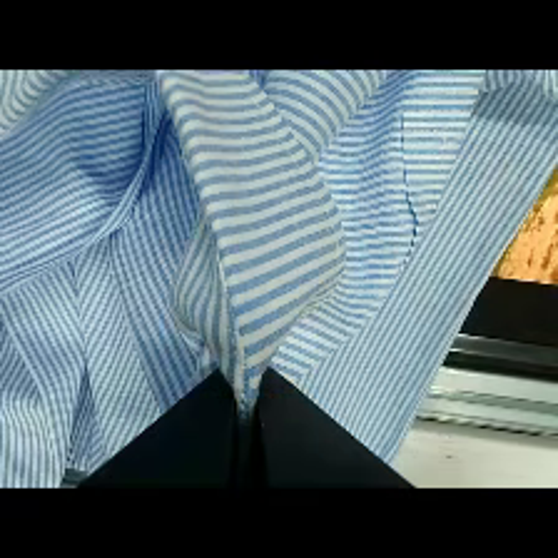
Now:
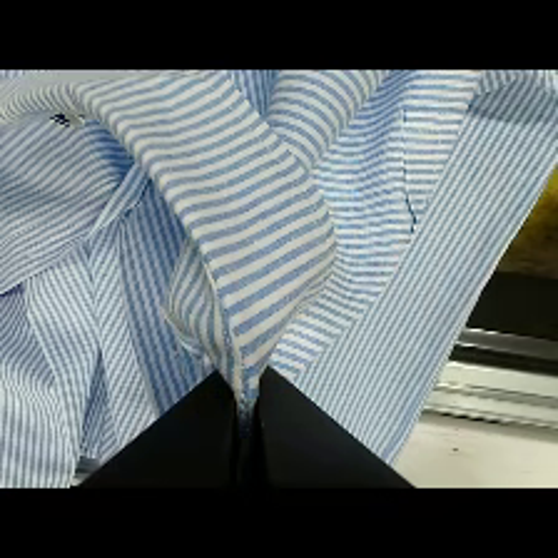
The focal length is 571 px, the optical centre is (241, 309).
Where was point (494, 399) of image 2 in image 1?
[484, 404]
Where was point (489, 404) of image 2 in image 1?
[480, 410]
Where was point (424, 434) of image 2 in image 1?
[417, 441]
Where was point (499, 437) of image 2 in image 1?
[490, 441]
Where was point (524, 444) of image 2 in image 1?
[515, 448]
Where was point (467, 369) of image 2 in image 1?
[458, 376]
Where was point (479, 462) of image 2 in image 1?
[471, 466]
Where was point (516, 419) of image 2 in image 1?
[507, 424]
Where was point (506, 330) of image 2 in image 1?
[497, 336]
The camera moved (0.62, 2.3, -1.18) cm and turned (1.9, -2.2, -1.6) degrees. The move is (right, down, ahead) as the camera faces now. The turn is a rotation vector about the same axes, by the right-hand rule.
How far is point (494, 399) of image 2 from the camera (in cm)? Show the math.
In image 1: (484, 404)
Lens distortion: small
With the camera's turn undone = (484, 404) rotated by (-1.9, 2.2, 1.6) degrees = (509, 433)
Disparity in y = 433 - 399 = 34 px
Pixels from centre = 433 - 309 = 124 px
Depth = (focal length * move down - pixels from centre * move ahead) / disparity = (571 * 2.3 - 124 * (-1.18)) / 34 = (1313.3 - (-146.32)) / 34 = 1459.62 / 34 = 42.9 cm
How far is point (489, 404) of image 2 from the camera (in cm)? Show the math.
In image 1: (480, 410)
Lens distortion: small
With the camera's turn undone = (480, 410) rotated by (-1.9, 2.2, 1.6) degrees = (505, 439)
Disparity in y = 439 - 404 = 35 px
Pixels from centre = 439 - 309 = 130 px
Depth = (focal length * move down - pixels from centre * move ahead) / disparity = (571 * 2.3 - 130 * (-1.18)) / 35 = (1313.3 - (-153.4)) / 35 = 1466.7 / 35 = 41.9 cm
